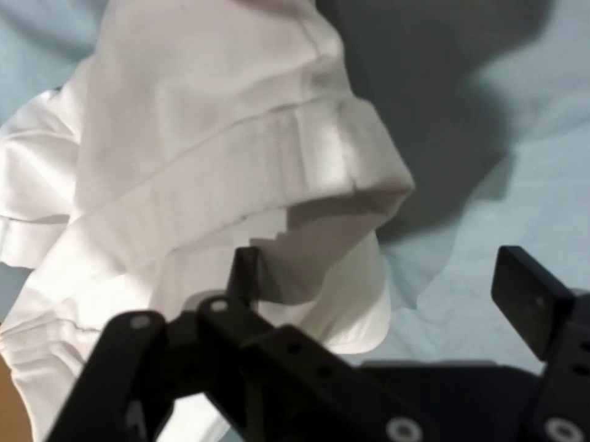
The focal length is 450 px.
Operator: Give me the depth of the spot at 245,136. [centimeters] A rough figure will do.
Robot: 15
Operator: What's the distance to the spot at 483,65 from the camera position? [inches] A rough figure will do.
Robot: 8
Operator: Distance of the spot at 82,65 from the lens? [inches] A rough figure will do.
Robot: 9
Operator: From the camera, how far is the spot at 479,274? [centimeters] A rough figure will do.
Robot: 28
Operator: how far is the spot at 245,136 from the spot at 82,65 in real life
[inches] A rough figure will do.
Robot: 5
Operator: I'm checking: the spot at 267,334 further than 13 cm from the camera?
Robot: No.
